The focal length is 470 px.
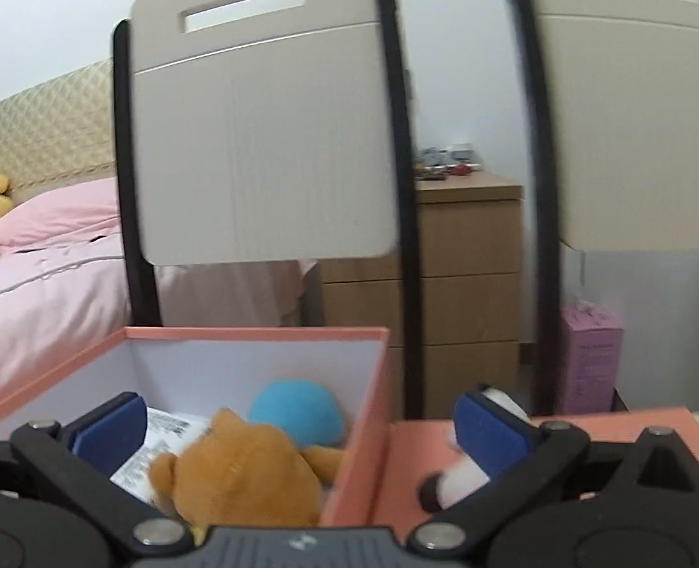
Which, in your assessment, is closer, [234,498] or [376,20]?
[234,498]

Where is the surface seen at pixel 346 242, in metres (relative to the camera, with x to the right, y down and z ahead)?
(-0.002, -0.040, 0.466)

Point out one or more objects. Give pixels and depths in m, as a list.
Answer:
- orange plush toy [242,478]: 0.300 m
- salmon-pink box [255,332]: 0.473 m
- white labelled packet [169,427]: 0.390 m
- pink carton [590,357]: 1.009 m
- pink lid [632,427]: 0.368 m
- small black-and-white panda toy [459,478]: 0.285 m

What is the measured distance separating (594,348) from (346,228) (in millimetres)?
817

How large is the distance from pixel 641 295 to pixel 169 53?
0.98 meters

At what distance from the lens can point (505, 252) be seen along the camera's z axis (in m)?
0.89

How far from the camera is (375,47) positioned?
421 mm

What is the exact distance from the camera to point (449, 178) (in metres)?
1.03

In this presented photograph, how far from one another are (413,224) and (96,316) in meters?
0.36

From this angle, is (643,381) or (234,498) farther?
(643,381)

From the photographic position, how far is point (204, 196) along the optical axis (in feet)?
1.60

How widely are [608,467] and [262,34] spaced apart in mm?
487

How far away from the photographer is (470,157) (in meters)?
1.21

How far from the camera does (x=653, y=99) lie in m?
0.38

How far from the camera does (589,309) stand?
1098mm

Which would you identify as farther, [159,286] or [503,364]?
[503,364]

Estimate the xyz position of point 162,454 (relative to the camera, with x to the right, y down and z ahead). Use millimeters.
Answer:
(-146, 137, 343)

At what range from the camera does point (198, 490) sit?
0.30 metres
